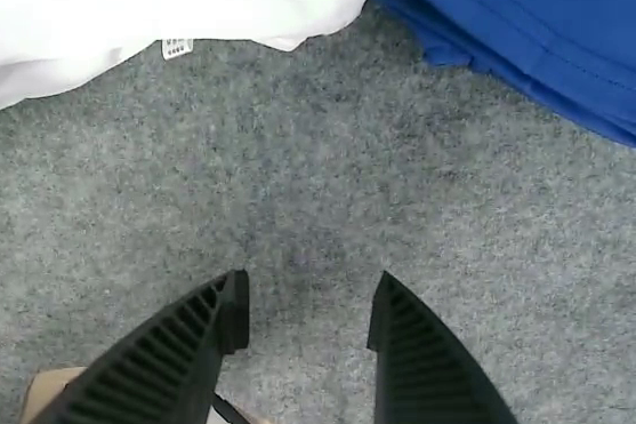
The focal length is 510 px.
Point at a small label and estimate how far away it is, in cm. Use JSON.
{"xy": [177, 48], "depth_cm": 20.8}
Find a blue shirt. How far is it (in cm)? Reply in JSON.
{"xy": [522, 18], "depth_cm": 18.4}
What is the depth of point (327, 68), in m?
0.21
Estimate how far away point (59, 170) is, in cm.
22.5
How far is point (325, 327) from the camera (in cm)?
25.2
